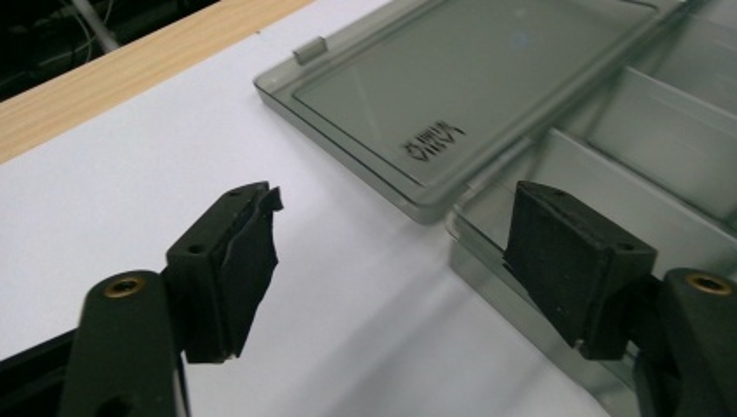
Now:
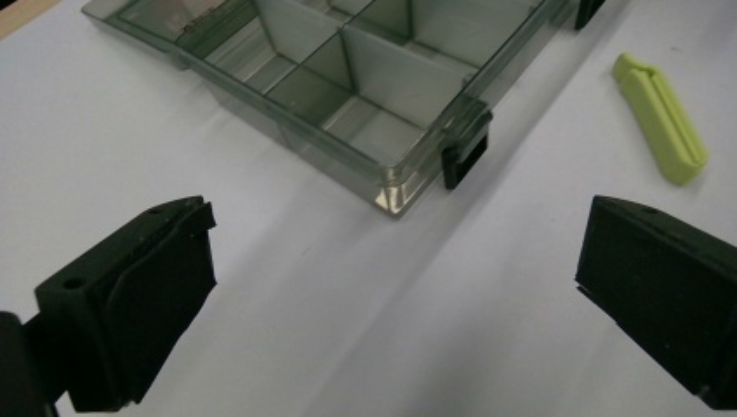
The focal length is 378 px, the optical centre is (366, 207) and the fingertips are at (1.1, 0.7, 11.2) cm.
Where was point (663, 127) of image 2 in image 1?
out of view
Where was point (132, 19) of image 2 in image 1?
[309, 102]
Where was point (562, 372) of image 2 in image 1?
out of view
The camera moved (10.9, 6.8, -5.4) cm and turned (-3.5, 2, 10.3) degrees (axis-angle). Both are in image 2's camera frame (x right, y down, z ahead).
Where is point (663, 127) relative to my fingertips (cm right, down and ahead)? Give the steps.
Same point in image 1: out of view, so can't triangulate
Depth by eye ≈ 15.1 cm
Right of the camera = (x - centre x) · depth / focal length = (663 - 366) · 15.1 / 378 = 11.9 cm
Down from the camera = (y - centre y) · depth / focal length = (127 - 207) · 15.1 / 378 = -3.2 cm
Offset = (right, down, depth) - fingertips = (11.9, -3.2, 15.1) - (1.1, 0.7, 11.2) = (10.8, -3.9, 3.9) cm
Would closing now pinch that exact spot? no
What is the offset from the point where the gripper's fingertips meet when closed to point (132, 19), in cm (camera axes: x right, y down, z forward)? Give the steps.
Same point in image 1: (309, 102)
Lens distortion: small
Corrected for the turn = (309, 102) rotated by (3.5, -2, -10.3) degrees = (274, 89)
Disparity in x = 274 - 132 = 142 px
Pixels from centre = 274 - 366 = -92 px
Depth = (focal length · move right - pixels from centre · move ahead) / disparity = (378 · 10.9 - (-92) · (-5.4)) / 142 = (4120.2 - 496.8) / 142 = 3623.4 / 142 = 25.5 cm
Right of the camera ≈ -16.0 cm
Down from the camera ≈ -12.9 cm
Offset = (right, down, depth) - fingertips = (-16.0, -12.9, 25.5) - (1.1, 0.7, 11.2) = (-17.1, -13.6, 14.3) cm
Would closing now pinch that exact spot? no
